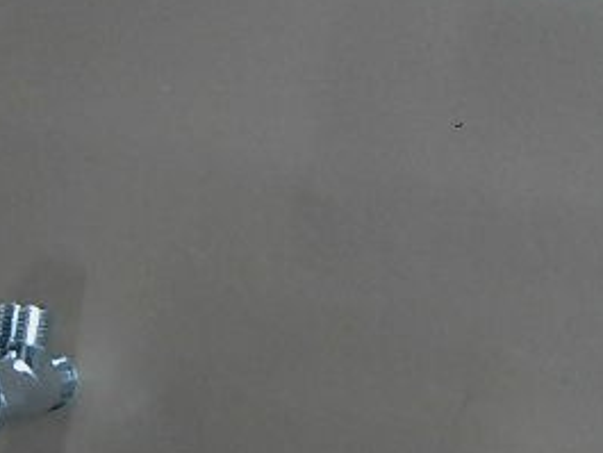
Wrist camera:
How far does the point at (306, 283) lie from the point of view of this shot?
~0.360 m
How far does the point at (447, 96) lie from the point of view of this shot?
~0.353 m
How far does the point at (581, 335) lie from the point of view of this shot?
~0.341 m
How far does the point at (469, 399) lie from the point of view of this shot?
~0.347 m
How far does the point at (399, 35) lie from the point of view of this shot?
~0.358 m
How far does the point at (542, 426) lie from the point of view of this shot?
~0.342 m
